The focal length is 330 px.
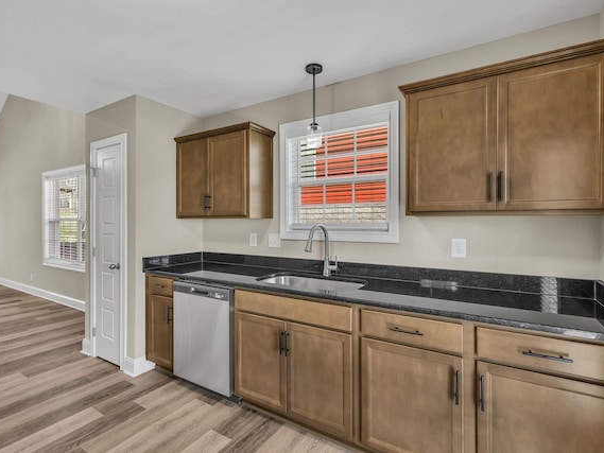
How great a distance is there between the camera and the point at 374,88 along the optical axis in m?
2.50

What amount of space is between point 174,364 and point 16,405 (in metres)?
1.11

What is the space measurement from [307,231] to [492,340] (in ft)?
5.49

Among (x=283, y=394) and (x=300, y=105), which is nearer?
(x=283, y=394)

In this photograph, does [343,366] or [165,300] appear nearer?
[343,366]

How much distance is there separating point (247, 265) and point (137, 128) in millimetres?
1579

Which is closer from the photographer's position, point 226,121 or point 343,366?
point 343,366

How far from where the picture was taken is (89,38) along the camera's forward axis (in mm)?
2090

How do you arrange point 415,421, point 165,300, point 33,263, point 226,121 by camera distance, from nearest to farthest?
1. point 415,421
2. point 165,300
3. point 226,121
4. point 33,263

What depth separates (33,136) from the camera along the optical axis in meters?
5.62

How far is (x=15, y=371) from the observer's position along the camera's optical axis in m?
3.04

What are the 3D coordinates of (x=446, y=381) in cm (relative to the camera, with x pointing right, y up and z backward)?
(71, -76, -158)

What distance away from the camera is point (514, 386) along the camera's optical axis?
1.42 m

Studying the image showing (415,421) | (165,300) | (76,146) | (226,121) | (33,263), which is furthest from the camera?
(33,263)

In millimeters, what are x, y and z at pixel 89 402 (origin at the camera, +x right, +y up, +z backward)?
(-1607, -1337, -2522)

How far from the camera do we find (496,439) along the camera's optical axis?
147cm

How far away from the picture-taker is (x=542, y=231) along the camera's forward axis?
1902 millimetres

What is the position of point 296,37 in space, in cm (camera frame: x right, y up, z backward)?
(-3, 118, -204)

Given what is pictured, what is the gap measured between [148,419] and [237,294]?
1051mm

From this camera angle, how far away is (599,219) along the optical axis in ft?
5.84

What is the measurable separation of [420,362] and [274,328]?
942mm

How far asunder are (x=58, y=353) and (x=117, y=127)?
94.1 inches

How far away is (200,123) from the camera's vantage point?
3.56 m
